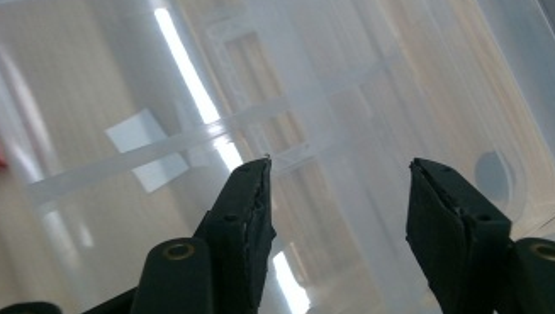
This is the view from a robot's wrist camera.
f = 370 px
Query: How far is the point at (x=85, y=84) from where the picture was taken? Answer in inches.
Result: Roughly 11 in from the viewpoint.
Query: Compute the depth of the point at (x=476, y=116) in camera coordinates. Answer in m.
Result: It's about 0.34 m away.
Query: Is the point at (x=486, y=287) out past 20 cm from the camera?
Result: No
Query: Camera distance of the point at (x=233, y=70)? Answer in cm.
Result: Looks like 29 cm.
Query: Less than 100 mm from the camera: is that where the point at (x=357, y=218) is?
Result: No
